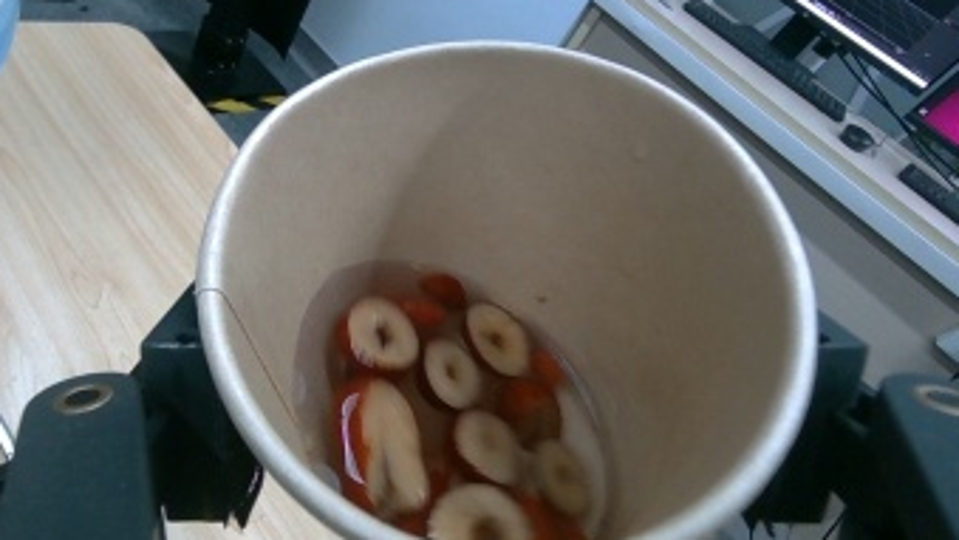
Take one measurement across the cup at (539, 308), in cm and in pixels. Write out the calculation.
Actual size ~ 7.0 cm
Opposite edges: (199, 308), (816, 308)
Size in the image = 816 - 199 = 617 px
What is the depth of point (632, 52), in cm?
133.1
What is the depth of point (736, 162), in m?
0.081
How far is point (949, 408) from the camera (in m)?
0.061
